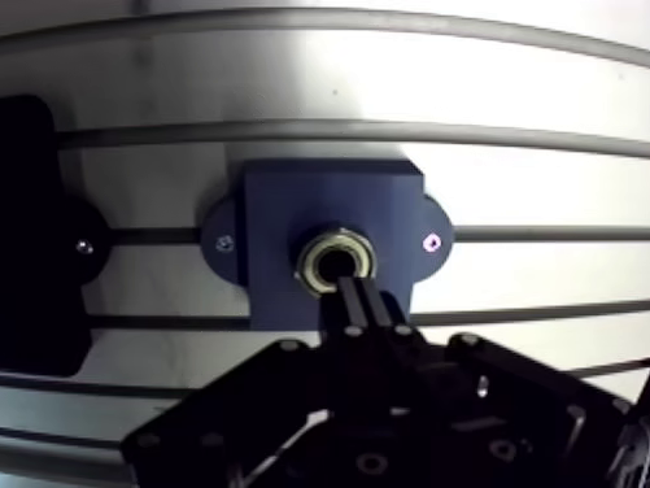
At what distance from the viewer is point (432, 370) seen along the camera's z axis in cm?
11.4

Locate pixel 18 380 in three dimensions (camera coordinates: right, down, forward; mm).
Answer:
(-191, 88, 263)

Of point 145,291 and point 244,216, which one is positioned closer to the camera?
point 244,216

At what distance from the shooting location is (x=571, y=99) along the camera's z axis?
0.219 m

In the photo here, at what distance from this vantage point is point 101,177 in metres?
0.215

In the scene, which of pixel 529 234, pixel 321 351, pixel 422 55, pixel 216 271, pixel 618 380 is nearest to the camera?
pixel 321 351

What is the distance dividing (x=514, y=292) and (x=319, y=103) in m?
0.147

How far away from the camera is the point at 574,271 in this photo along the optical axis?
26.1cm

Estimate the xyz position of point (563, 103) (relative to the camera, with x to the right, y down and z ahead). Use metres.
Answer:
(0.120, -0.069, 0.219)

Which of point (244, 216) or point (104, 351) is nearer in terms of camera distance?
point (244, 216)

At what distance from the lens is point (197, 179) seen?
0.725 ft

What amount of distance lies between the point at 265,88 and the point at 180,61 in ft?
0.126

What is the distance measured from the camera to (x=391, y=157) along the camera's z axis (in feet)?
0.735

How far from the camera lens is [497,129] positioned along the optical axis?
23.0 centimetres

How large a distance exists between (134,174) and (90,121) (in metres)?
0.033

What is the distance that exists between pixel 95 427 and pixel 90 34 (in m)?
0.235

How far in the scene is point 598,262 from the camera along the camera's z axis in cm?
26.0

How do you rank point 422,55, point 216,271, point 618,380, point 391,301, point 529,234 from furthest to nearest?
point 618,380 > point 529,234 > point 216,271 > point 422,55 > point 391,301

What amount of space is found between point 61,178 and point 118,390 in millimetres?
134

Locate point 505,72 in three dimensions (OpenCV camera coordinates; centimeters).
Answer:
(8.5, -7.9, 21.1)

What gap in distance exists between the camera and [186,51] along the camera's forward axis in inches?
7.69

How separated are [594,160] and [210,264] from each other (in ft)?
0.670

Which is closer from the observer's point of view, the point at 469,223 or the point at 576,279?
the point at 469,223
